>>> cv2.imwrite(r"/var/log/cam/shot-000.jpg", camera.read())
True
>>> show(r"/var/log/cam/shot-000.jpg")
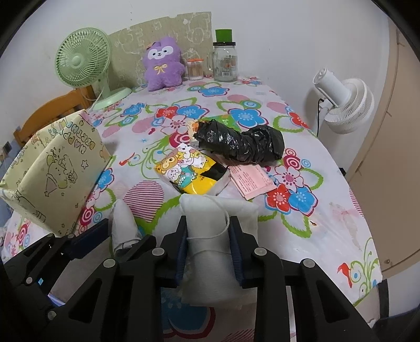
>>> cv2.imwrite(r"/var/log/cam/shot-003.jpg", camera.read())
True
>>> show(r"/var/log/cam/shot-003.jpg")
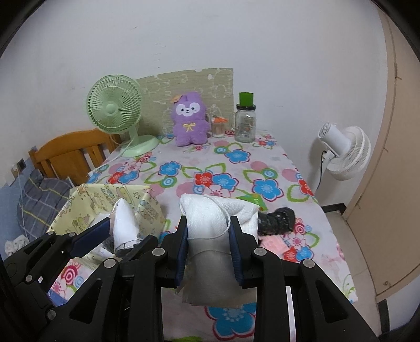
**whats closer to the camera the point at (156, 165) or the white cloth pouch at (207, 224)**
the white cloth pouch at (207, 224)

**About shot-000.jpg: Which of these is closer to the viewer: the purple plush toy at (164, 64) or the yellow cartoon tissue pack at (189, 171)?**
the yellow cartoon tissue pack

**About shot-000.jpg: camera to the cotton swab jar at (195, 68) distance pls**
roughly 0.465 m

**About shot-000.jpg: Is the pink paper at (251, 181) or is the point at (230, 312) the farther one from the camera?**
the pink paper at (251, 181)

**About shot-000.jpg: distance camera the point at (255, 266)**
roughly 0.070 m

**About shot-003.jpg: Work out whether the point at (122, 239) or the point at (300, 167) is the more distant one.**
the point at (300, 167)

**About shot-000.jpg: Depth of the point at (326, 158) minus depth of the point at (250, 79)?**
roughly -0.276 m

